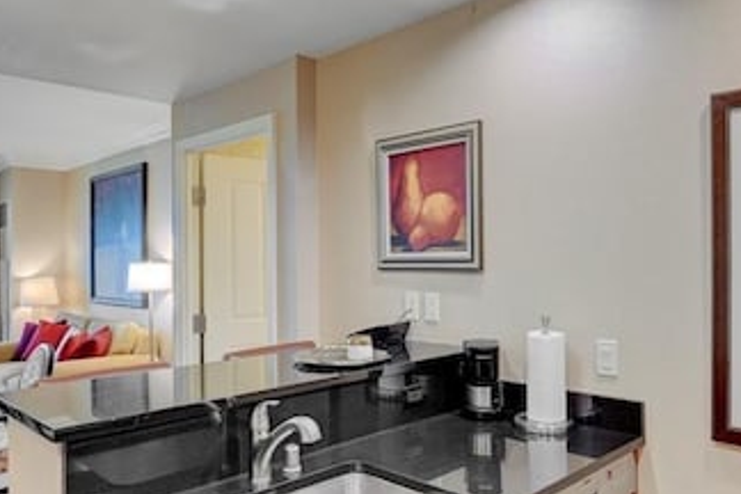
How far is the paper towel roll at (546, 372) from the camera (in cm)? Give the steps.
Opposite edges: (546, 326), (546, 431)
Real size ~ 33.0 cm
Size in pixels = 431 - 326 = 105 px
Focal length ~ 620 px
Depth = focal length * real size / size in pixels = 620 * 33.0 / 105 = 194.9 cm
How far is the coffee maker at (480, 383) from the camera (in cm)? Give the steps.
Opposite edges: (479, 339), (485, 417)
Real size ~ 27.4 cm
Size in pixels = sqrt((485 - 479)**2 + (417 - 339)**2) = 78 px
Depth = focal length * real size / size in pixels = 620 * 27.4 / 78 = 217.8 cm
